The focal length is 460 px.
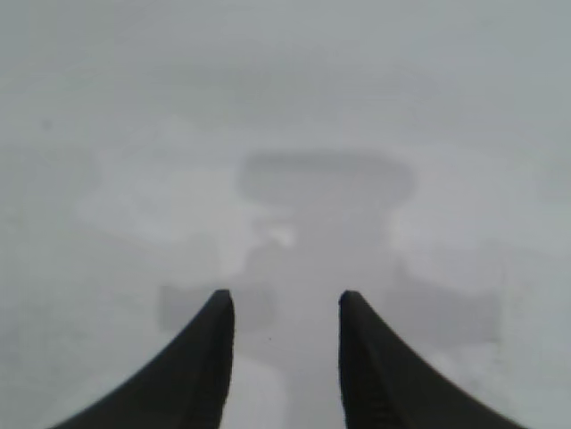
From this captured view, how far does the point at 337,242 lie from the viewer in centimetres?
21.9

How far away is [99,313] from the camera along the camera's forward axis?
22.5 cm

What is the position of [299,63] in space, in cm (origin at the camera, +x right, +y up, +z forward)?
(0.5, 7.0, 22.8)

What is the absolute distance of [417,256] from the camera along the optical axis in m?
0.222

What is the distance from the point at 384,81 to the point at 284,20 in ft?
0.193

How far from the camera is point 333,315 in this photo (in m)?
0.220

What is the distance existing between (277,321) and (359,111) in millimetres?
111

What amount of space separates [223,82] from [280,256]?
91 millimetres

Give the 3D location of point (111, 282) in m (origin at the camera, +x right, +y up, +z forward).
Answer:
(-0.086, -0.038, 0.224)

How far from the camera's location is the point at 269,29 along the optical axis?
0.755ft

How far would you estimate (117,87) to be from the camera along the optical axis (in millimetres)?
233

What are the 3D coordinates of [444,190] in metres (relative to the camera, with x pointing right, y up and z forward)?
(0.076, 0.007, 0.223)

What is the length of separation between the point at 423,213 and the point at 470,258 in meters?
0.031

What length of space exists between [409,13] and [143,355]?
0.212 meters

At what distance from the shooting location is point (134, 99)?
231 mm

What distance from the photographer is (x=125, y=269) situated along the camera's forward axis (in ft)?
0.737

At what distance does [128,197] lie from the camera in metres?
0.227

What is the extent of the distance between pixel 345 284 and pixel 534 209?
0.098 m
